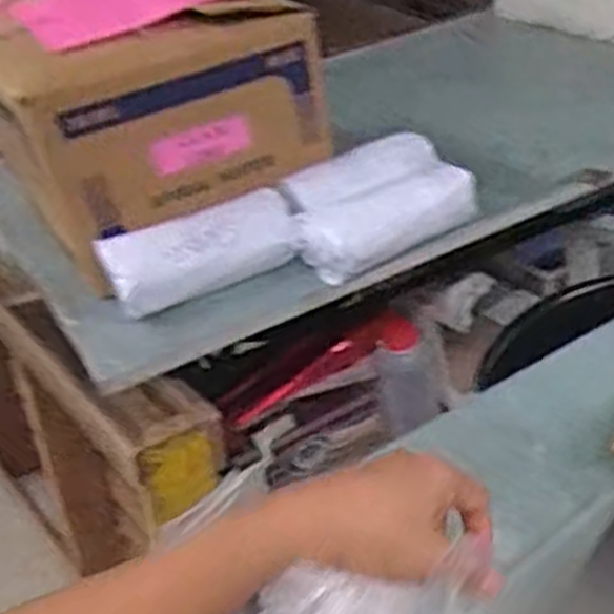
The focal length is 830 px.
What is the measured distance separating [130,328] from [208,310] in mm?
116

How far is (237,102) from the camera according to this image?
1370mm

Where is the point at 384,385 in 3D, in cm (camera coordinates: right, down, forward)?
(16.8, 17.1, 180.4)

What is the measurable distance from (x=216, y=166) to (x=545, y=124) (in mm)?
1113

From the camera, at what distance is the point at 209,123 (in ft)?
4.443

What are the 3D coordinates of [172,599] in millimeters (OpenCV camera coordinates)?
(-57, 124, 351)

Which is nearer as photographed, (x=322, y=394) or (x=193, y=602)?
(x=193, y=602)

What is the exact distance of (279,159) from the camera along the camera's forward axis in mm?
1397

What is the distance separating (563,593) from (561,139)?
184.0cm

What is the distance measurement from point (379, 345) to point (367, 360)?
41 millimetres

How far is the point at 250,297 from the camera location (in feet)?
4.270

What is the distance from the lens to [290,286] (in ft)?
4.217

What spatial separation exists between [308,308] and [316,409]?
619 millimetres

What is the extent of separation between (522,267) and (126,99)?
1.091 metres

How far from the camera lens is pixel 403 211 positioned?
1241 mm

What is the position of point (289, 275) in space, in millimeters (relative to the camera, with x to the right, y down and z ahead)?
(-24, -44, 1296)

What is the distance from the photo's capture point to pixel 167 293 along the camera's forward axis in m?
1.287

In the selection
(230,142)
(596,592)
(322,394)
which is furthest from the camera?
(322,394)

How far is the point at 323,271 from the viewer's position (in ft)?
4.110

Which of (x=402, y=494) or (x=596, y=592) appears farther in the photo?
(x=596, y=592)

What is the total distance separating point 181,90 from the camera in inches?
52.59

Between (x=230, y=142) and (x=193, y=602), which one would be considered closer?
(x=193, y=602)

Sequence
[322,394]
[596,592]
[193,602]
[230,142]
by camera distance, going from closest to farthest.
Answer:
[193,602]
[596,592]
[230,142]
[322,394]
